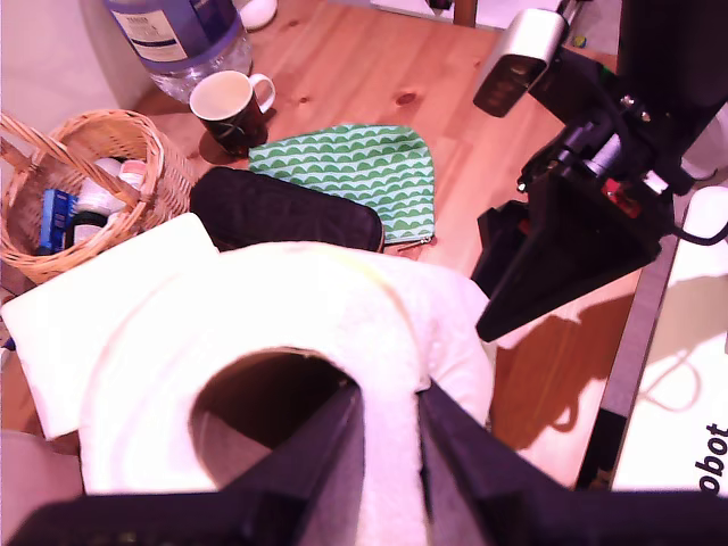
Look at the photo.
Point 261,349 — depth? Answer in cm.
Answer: 12cm
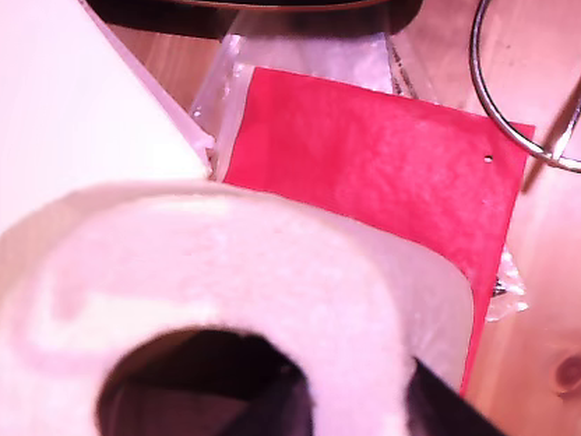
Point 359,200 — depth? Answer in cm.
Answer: 34cm
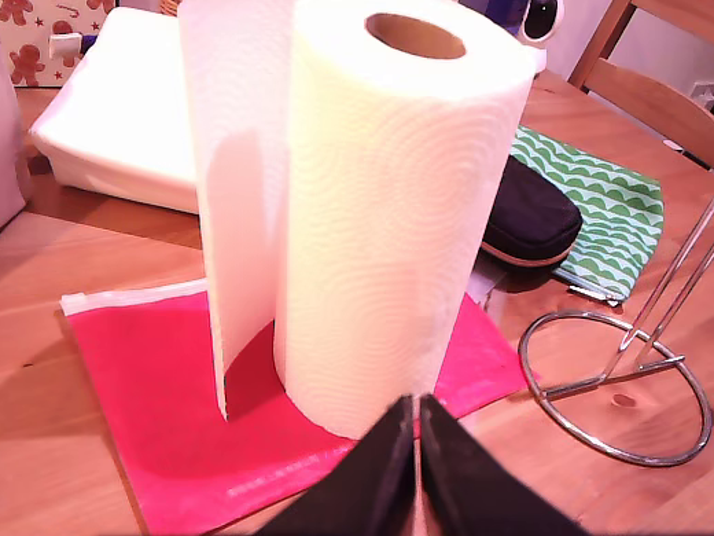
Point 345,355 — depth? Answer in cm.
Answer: 30cm
